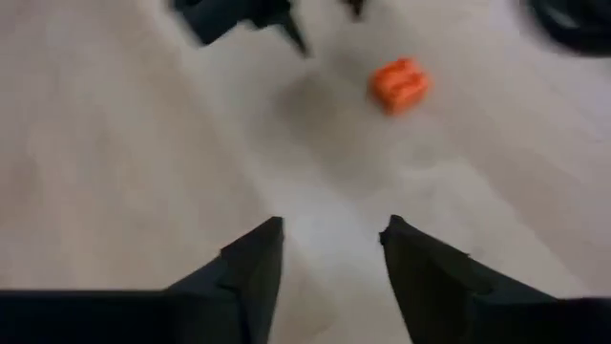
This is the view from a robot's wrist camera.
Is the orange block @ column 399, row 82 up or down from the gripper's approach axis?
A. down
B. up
B. up

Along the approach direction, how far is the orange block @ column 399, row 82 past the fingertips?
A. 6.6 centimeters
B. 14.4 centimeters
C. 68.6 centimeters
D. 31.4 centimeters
B. 14.4 centimeters

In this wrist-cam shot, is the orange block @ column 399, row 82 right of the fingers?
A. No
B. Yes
B. Yes

